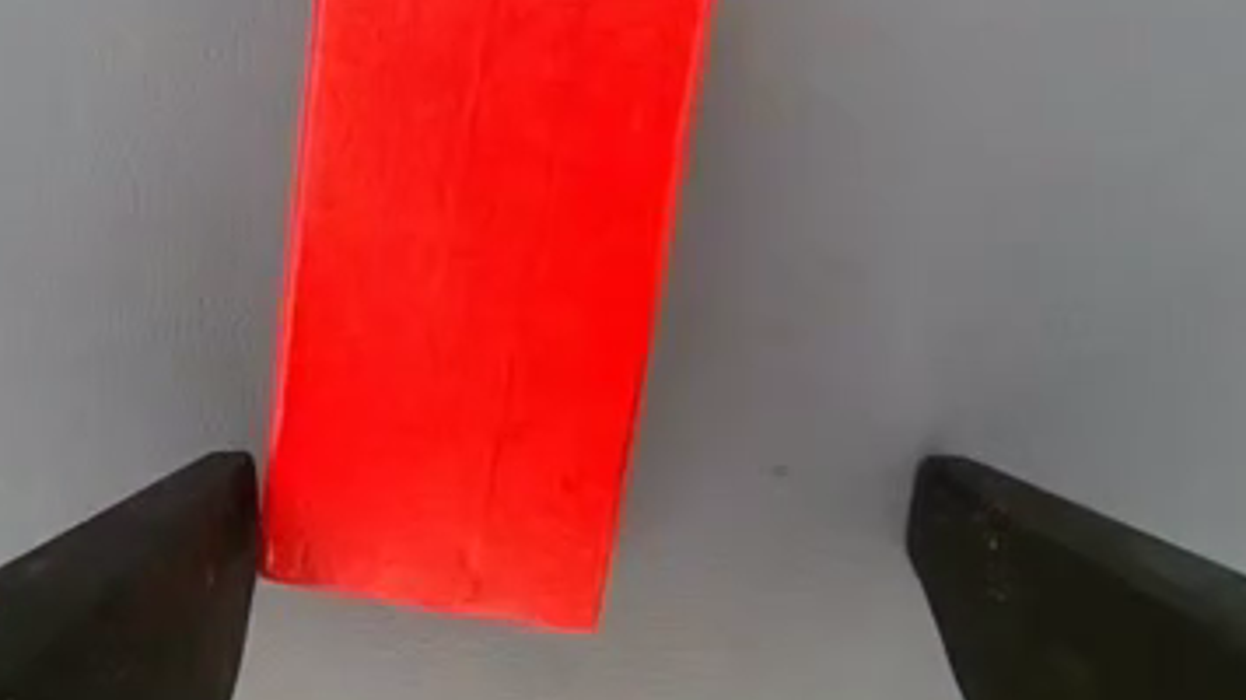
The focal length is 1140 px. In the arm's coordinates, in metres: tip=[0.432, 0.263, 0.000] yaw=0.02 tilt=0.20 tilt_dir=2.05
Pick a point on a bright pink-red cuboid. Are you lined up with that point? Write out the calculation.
Bright pink-red cuboid: at (488, 239)
Spot straight below the gripper: (593, 520)
Gap right in the picture ≈ -0.008 m
Gap up in the picture ≈ 0.028 m
Picture right, in the arm's axes = (cos(yaw), sin(yaw)) = (cos(0.02), sin(0.02)) = (1.000, 0.020)
Picture up, in the arm's axes = (-sin(yaw), cos(yaw)) = (-0.020, 1.000)
Move = gap right × picture right + gap up × picture up = -0.008 × (1.000, 0.020) + 0.028 × (-0.020, 1.000) = (-0.009, 0.028) m
Goal = tip + move = (0.432, 0.263) + (-0.009, 0.028) = (0.423, 0.291) m
Distance to move = √((-0.009)² + 0.028²) = 0.029 m
Lined up (within 0.02 m)? 0.029 ≥ 0.02, so no
